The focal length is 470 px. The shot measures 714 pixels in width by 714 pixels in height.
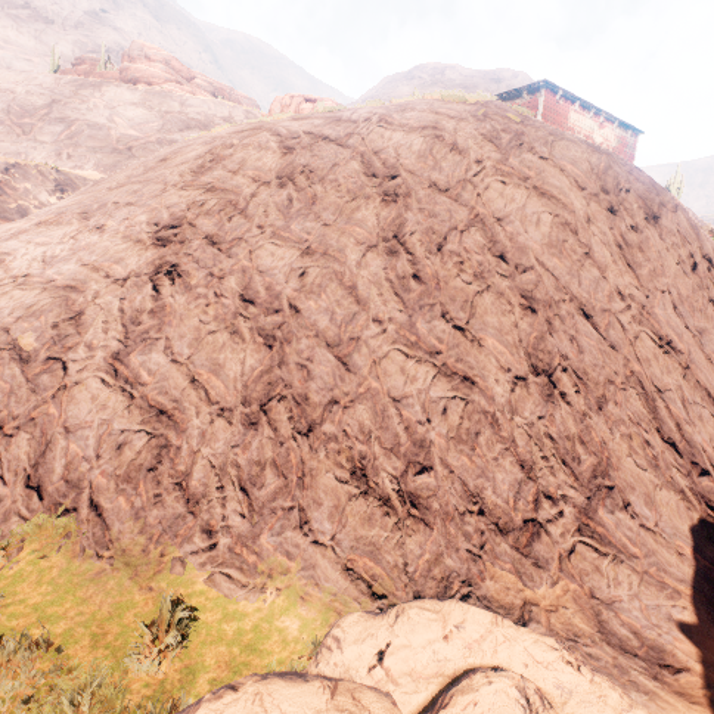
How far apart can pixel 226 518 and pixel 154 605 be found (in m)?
1.10

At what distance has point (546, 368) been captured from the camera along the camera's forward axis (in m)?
7.23

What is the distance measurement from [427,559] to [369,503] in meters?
0.92

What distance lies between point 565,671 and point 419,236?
284 inches

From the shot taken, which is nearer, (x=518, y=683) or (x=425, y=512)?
(x=518, y=683)

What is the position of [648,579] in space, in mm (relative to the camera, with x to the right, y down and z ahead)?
(3502, 2643, 5709)

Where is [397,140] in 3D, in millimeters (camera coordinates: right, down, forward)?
(921, -4863, 10270)

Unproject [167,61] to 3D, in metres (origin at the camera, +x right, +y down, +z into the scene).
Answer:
(-21.06, -33.08, 51.46)

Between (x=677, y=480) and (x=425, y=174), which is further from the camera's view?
(x=425, y=174)

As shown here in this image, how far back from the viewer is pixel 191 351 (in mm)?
7180

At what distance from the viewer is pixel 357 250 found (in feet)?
28.0

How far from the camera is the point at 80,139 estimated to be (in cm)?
4200

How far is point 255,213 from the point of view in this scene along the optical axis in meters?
9.40

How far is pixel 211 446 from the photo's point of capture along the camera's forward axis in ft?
20.7

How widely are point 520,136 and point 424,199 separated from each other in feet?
8.95

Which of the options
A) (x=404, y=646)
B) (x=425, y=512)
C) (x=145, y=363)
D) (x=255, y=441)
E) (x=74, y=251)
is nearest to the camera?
(x=404, y=646)

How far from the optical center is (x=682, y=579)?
19.0 feet

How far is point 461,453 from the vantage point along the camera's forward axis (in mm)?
6412

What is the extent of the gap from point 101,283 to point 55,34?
8229 cm

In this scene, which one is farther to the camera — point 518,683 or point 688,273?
point 688,273

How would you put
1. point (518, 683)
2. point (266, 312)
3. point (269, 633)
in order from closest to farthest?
point (518, 683), point (269, 633), point (266, 312)

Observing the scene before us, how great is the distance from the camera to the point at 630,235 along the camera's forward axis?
8614 millimetres

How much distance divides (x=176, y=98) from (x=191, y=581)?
174 feet
